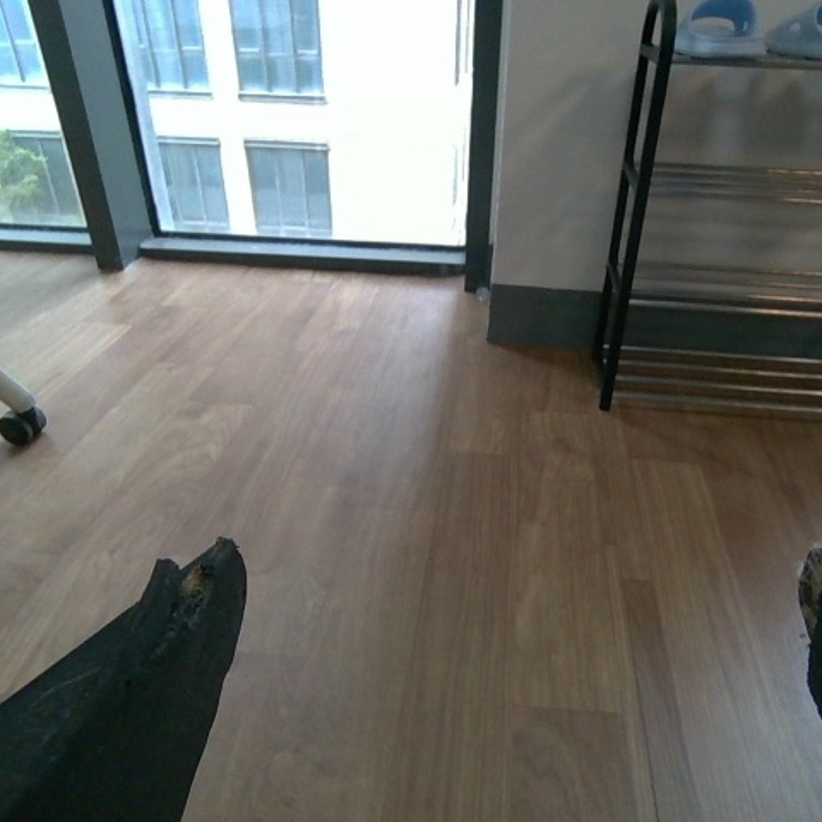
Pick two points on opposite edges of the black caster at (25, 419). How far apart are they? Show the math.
Physical span ≈ 6.2 cm
Edges: (6, 439), (37, 408)
Span in pixels = √((37 − 6)² + (439 − 408)²) = 44 px
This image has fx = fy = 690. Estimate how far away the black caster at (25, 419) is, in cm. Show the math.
Distance from the camera = focal length × physical span / span in pixels = 690 × 6.2 / 44 = 97.2 cm
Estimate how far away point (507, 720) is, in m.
0.631
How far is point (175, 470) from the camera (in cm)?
93.9
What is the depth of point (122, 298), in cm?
145.2
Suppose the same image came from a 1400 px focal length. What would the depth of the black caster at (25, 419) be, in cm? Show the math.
Distance from the camera = focal length × physical span / span in pixels = 1400 × 6.2 / 44 = 197.3 cm
